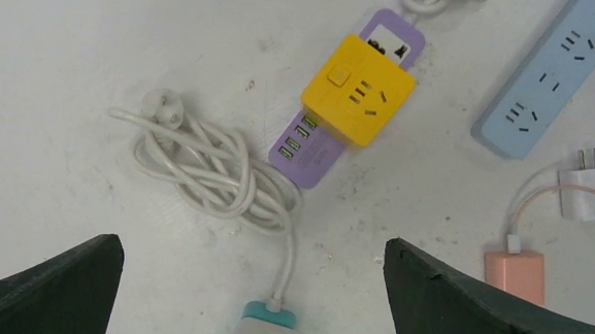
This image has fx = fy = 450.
* **claw tip to the blue power strip at column 592, row 22 distance:** 36.6 cm
* **fingertip-to-purple power strip at column 306, row 151 lateral offset:** right by 3.6 cm
* **the yellow cube socket offset left or right of the gripper:** right by 6.4 cm
